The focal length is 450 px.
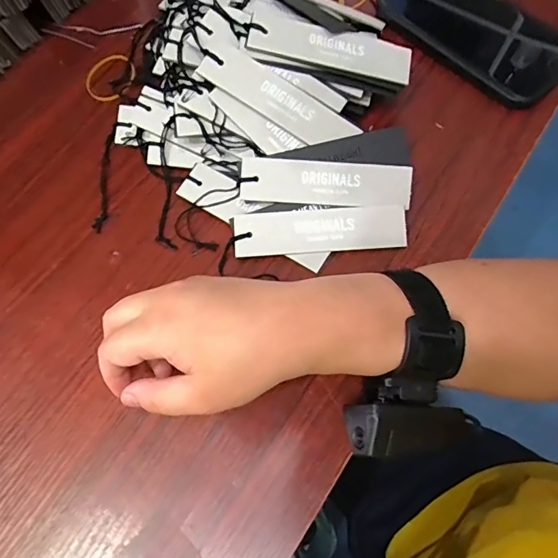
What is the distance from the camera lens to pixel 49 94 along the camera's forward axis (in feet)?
1.326

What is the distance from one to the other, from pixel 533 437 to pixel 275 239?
39.4 centimetres

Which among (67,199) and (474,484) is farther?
(474,484)

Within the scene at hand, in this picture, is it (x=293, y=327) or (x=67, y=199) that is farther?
(x=67, y=199)

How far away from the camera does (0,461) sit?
0.302m

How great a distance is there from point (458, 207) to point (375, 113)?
106 mm

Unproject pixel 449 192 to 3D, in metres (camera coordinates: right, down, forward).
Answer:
(0.133, -0.067, 0.344)

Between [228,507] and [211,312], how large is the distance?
0.425 ft

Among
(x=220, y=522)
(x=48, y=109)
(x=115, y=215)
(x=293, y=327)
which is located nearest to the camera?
(x=293, y=327)

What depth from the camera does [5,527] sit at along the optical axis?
0.290 m

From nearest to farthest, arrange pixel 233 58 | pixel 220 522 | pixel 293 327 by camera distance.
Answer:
pixel 293 327 → pixel 220 522 → pixel 233 58

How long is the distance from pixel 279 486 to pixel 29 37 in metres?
0.443

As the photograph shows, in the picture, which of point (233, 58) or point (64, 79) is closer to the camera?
point (233, 58)

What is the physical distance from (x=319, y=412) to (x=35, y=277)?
9.27 inches

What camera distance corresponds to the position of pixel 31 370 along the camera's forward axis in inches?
12.69

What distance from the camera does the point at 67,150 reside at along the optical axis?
1.257 feet

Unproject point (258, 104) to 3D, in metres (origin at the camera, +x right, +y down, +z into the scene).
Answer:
(-0.015, -0.129, 0.326)

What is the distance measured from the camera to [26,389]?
319 millimetres

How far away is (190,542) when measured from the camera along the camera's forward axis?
0.278 metres

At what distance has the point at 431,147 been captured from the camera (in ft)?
1.180

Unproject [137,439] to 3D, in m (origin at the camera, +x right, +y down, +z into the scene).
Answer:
(-0.092, 0.105, 0.299)

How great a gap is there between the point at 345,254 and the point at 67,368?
21.5 cm

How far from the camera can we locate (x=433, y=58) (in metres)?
0.384
